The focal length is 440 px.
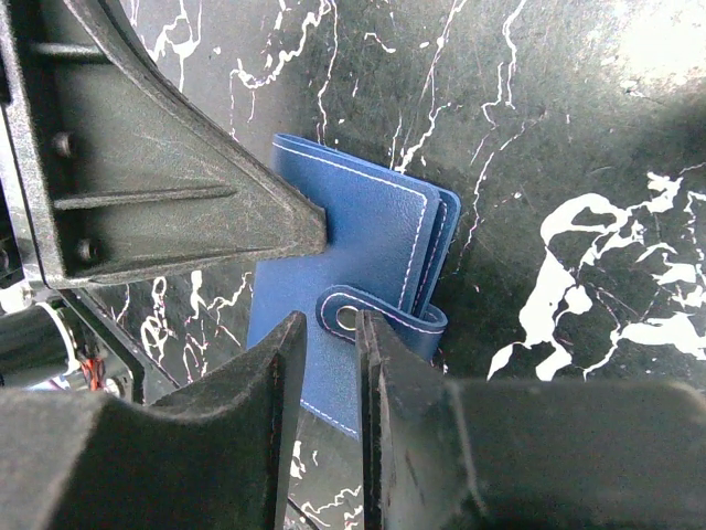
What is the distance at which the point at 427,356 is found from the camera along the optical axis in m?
0.147

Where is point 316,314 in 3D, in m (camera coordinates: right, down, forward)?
(-0.014, 0.016, 0.159)

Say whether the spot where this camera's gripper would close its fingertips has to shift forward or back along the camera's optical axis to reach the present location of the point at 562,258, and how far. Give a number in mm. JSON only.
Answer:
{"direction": "back", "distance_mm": 21}

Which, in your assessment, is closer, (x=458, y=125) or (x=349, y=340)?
(x=458, y=125)

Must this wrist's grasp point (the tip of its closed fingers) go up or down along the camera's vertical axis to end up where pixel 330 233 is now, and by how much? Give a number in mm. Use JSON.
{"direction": "up", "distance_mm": 29}

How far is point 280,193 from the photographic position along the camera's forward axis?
0.453 ft

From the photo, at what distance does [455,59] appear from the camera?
0.131m

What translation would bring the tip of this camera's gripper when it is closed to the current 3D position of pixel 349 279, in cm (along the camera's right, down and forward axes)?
(0.6, -1.3, 0.5)

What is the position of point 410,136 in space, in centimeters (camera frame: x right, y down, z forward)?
(1.9, -4.5, 14.6)

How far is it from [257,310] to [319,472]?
9.6 centimetres

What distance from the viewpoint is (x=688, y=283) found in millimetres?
111

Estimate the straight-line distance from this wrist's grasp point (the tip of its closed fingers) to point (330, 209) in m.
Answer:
0.038

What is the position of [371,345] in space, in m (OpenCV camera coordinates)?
(0.004, 0.019, 0.107)

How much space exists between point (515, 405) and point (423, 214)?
0.337ft

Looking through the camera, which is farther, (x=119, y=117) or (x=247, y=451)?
(x=119, y=117)

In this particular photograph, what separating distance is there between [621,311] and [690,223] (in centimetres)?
2.9

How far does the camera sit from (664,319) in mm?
116

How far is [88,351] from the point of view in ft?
1.157

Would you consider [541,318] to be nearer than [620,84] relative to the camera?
No

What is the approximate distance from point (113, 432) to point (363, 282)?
121 mm

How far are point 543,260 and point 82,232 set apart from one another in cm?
13.8

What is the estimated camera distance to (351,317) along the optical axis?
0.501ft

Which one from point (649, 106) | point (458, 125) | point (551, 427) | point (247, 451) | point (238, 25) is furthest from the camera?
point (238, 25)

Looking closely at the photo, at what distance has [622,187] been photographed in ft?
0.376

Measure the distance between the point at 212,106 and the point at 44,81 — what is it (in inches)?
3.69

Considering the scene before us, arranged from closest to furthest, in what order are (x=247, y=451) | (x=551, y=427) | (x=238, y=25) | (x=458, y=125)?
1. (x=551, y=427)
2. (x=247, y=451)
3. (x=458, y=125)
4. (x=238, y=25)

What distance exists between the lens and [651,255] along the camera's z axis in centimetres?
11.5
